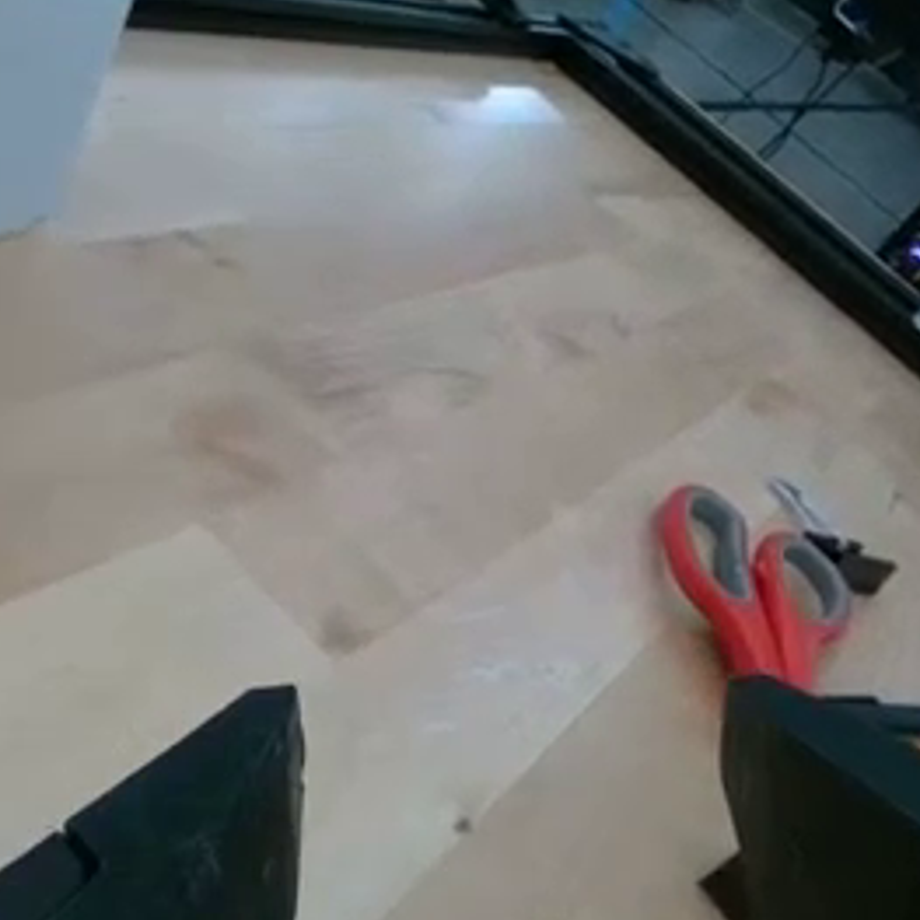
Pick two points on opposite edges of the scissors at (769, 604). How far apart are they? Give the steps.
True size: about 6.3 cm
Edge pixels: (664, 552), (836, 638)
Apparent size = sqrt((836 - 664)^2 + (638 - 552)^2) = 192 px
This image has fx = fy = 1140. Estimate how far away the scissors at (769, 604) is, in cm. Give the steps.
Depth = focal length * true size / apparent size = 1140 * 6.3 / 192 = 37.4 cm
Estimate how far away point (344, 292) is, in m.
0.371
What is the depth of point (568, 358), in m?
0.427
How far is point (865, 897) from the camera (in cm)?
7.8
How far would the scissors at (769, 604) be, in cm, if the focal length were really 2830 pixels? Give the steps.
Depth = focal length * true size / apparent size = 2830 * 6.3 / 192 = 92.9 cm
